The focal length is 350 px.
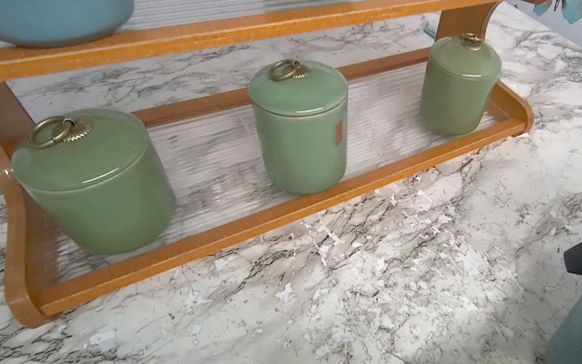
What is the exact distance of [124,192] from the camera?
10.57 inches

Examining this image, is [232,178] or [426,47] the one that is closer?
[232,178]

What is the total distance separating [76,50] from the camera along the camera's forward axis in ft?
0.72

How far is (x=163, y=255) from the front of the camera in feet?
0.97

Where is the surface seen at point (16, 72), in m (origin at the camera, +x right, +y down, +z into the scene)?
(-0.131, -0.051, 0.216)

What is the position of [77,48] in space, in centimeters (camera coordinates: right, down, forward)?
(-10.8, -6.6, 22.1)

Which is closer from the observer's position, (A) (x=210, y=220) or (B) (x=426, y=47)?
(A) (x=210, y=220)

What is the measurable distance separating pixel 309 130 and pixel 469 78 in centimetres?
17.1

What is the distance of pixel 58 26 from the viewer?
211 mm

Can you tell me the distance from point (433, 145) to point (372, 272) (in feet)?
0.54

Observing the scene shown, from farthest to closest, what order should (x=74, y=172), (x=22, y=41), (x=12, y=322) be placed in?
1. (x=12, y=322)
2. (x=74, y=172)
3. (x=22, y=41)

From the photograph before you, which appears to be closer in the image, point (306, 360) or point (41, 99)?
point (306, 360)

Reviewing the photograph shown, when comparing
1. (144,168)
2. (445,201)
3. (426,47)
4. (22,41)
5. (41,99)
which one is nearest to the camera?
(22,41)

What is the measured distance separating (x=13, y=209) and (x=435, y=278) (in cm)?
32.3

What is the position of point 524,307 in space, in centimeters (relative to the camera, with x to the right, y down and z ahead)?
(19.6, 10.0, 25.7)

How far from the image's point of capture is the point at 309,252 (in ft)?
1.02

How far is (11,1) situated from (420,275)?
0.971 ft

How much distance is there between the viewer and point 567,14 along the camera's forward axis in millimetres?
573

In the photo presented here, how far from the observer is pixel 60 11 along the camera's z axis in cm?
20.8

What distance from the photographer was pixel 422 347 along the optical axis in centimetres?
25.0

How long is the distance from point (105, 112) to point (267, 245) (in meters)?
0.15

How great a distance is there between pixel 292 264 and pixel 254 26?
0.17 meters

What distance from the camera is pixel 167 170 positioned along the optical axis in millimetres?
378
